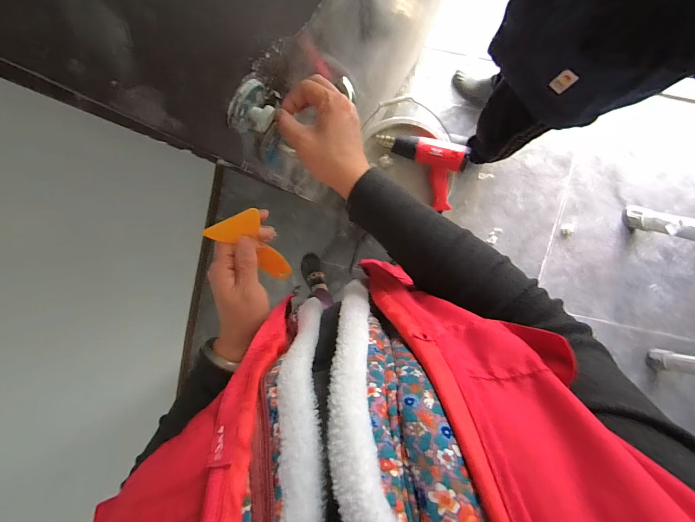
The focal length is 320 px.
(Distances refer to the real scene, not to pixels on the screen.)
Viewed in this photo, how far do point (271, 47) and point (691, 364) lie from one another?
1892mm

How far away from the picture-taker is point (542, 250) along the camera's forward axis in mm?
1553

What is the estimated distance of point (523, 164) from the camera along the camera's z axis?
1527 mm

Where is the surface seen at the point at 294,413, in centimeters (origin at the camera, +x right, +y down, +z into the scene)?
(-3.3, 9.4, 19.7)

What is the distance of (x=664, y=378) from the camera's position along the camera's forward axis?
1482 mm

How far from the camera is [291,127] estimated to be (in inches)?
13.24

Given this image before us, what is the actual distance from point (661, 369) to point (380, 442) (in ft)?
6.494

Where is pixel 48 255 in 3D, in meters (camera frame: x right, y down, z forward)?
(-0.498, -0.009, 0.532)

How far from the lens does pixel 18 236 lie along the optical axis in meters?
0.474

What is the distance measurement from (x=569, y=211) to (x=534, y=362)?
1.697m

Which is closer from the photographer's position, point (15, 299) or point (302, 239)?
point (15, 299)

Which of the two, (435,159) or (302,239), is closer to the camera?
(435,159)

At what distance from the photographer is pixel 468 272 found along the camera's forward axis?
1.005 feet

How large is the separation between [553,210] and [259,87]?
159.4 centimetres

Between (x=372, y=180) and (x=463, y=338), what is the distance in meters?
0.177

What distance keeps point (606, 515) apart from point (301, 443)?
14.5cm

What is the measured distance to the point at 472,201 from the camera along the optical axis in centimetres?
154.1

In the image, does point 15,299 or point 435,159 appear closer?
point 15,299

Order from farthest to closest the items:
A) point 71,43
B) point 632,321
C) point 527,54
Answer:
point 632,321 → point 527,54 → point 71,43

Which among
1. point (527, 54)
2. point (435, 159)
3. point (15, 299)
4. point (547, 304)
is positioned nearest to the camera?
point (547, 304)

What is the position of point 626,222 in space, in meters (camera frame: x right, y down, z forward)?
(1.306, -0.181, 1.493)

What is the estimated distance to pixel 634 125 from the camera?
5.134ft

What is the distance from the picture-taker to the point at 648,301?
4.885ft
